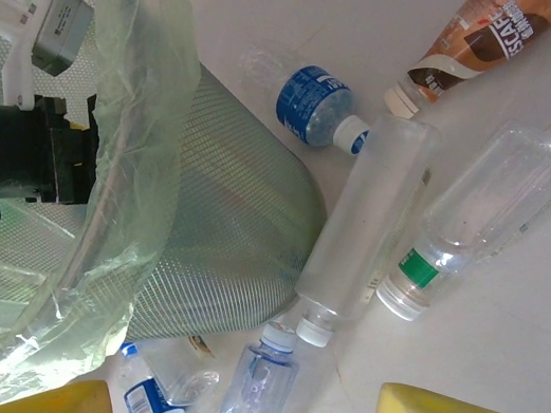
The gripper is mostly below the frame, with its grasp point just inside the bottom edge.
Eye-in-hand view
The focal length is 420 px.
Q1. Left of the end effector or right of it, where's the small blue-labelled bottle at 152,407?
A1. left

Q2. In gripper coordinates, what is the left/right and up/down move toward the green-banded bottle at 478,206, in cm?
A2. 16.8 cm right, then 3.0 cm down

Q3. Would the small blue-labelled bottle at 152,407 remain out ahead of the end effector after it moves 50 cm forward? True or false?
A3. false

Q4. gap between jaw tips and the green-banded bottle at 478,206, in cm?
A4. 27.1 cm

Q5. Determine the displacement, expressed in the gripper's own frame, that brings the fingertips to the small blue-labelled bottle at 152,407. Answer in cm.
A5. 9.5 cm left, then 27.6 cm down, then 25.4 cm forward

